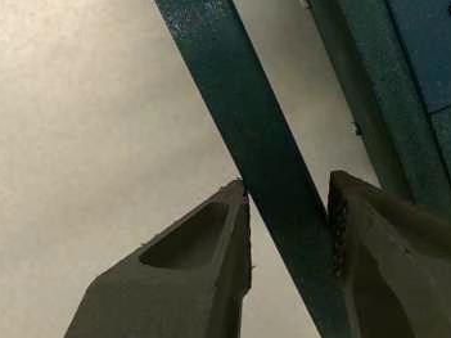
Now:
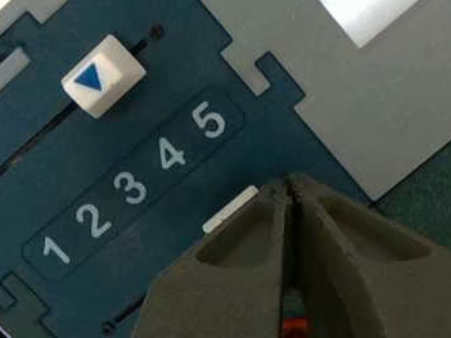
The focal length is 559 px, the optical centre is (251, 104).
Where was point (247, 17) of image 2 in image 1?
out of view
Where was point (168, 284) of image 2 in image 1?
on the gripper
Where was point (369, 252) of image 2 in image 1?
on the gripper
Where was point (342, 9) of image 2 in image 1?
out of view
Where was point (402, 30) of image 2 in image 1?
out of view
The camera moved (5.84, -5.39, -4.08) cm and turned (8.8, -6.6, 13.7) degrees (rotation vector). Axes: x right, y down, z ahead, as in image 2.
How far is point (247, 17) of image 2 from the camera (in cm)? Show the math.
Same point in image 1: out of view, so can't triangulate
Depth ≈ 15.5 cm
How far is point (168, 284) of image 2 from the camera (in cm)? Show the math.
Same point in image 1: it moves with the camera, so can't triangulate
Depth ≈ 8.2 cm
